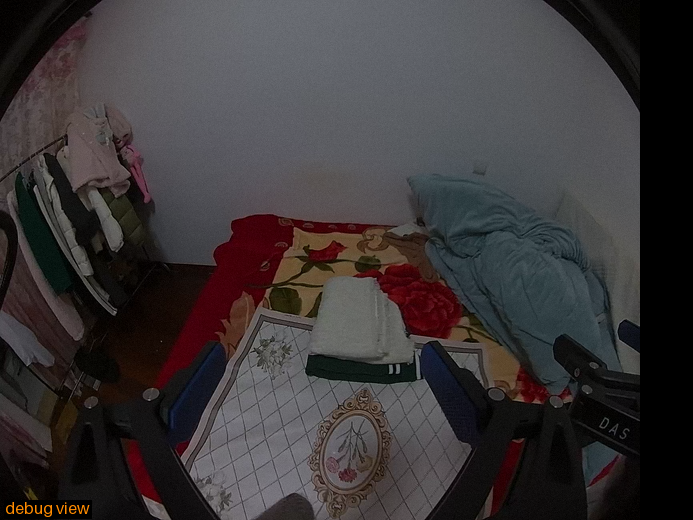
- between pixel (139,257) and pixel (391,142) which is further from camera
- pixel (139,257)
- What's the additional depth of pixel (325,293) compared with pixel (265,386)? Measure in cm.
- about 9.9 centimeters
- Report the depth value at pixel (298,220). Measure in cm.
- about 132.4 centimeters
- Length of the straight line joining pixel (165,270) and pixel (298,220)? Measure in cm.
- about 126.0 centimeters
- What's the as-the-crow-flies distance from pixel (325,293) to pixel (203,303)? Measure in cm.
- about 49.9 centimeters
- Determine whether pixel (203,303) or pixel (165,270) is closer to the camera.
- pixel (203,303)
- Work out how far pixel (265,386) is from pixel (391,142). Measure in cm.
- about 110.5 centimeters
